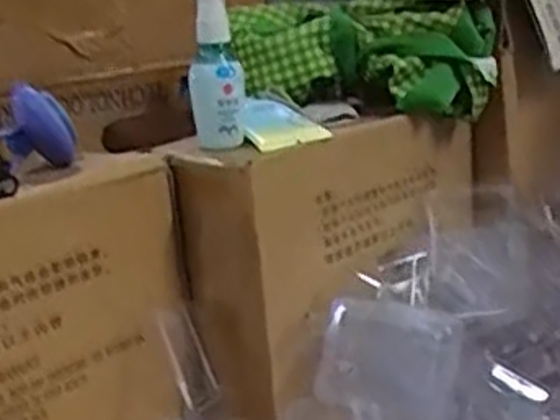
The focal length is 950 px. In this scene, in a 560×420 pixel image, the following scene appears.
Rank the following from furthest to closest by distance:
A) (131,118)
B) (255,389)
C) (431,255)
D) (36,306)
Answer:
1. (131,118)
2. (431,255)
3. (255,389)
4. (36,306)

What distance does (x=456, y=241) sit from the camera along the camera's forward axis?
743mm

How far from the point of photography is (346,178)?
0.72 metres

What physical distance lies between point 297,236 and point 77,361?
17.4 cm

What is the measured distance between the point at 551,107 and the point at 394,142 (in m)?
0.17

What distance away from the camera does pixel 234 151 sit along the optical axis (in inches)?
27.64

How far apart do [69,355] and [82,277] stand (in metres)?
0.05

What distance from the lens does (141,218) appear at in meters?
0.65

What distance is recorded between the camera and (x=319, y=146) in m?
0.70

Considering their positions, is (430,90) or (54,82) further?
(54,82)

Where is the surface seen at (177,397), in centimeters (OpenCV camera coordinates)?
(-7.2, 13.1, 67.0)

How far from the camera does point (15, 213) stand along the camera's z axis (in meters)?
0.58

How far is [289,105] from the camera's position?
0.75 metres

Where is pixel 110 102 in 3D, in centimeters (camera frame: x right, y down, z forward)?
(-15.2, -9.6, 84.8)

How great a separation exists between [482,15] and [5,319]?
0.45m

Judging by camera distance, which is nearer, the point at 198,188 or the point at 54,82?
the point at 198,188

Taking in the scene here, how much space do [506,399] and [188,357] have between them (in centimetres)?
22.1

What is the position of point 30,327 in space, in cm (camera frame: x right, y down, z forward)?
(-15.5, 7.3, 59.2)

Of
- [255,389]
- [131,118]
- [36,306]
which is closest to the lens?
[36,306]

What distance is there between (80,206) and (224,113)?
0.415 ft

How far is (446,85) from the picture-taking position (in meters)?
0.76

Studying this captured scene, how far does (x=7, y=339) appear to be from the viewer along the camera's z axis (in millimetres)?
581

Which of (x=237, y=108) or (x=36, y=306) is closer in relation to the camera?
(x=36, y=306)
